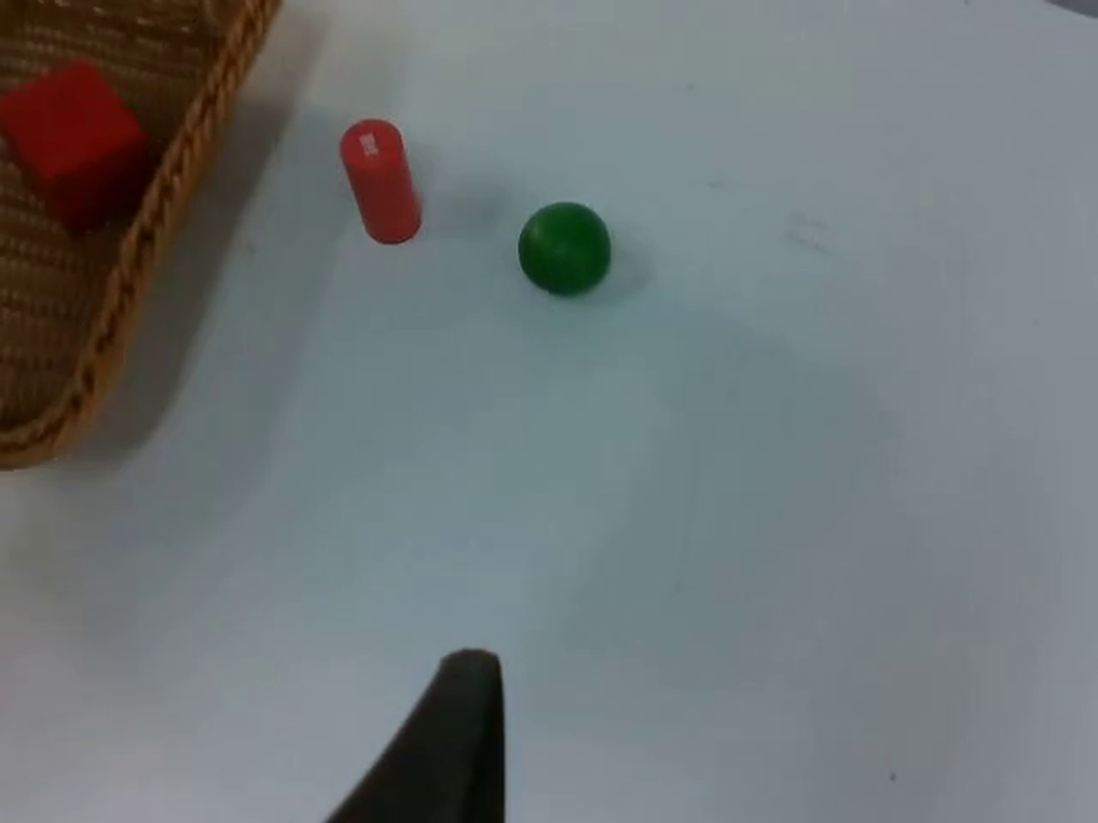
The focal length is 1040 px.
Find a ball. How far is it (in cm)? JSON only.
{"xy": [567, 246], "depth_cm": 49.1}
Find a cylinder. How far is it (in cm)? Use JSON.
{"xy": [380, 180], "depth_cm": 49.2}
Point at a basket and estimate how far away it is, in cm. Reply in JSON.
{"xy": [156, 256], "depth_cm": 46.8}
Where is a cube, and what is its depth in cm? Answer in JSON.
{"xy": [74, 139], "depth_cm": 49.0}
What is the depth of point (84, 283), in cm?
52.3
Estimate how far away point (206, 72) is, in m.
0.570
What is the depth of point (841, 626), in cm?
45.2
